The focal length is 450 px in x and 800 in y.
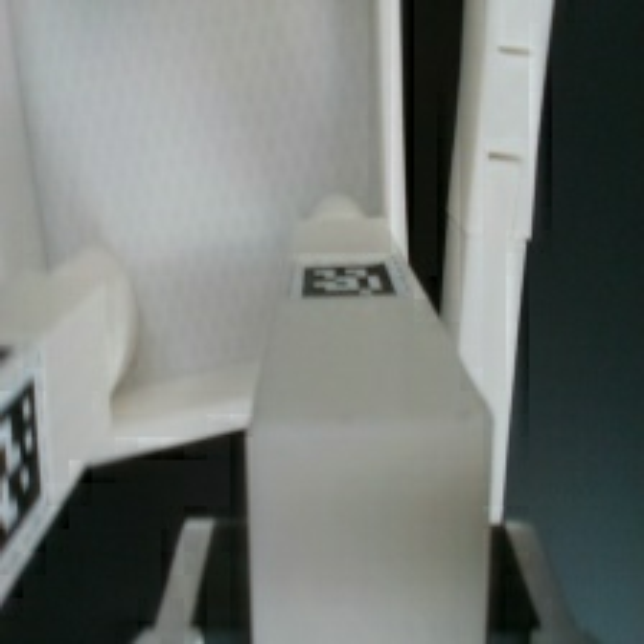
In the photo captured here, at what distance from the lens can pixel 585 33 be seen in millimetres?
173

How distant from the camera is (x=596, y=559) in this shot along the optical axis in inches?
8.12

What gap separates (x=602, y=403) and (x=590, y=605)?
56mm

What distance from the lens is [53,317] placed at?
136mm

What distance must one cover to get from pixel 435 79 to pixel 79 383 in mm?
140

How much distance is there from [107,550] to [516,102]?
0.200 metres

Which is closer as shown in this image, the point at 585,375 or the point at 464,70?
the point at 464,70

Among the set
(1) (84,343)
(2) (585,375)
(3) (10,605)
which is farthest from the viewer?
(3) (10,605)

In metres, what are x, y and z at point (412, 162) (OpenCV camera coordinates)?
(0.034, -0.035, 0.181)

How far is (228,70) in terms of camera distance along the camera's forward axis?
17.6 cm

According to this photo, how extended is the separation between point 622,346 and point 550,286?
35 millimetres

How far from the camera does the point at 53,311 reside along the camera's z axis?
0.139 metres

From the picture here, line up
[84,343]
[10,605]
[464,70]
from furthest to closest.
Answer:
[10,605]
[464,70]
[84,343]

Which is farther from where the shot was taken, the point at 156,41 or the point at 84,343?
the point at 156,41

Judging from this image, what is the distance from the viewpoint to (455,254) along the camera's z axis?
0.166 m

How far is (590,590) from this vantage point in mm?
209

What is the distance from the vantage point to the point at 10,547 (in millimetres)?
114

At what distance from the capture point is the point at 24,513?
0.119 m

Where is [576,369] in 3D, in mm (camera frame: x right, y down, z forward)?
(106, 13, 193)

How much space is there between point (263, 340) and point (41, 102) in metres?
0.101

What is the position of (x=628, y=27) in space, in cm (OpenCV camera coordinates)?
(11.5, -6.2, 17.3)

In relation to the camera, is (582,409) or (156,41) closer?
(156,41)

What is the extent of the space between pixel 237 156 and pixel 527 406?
0.445 ft
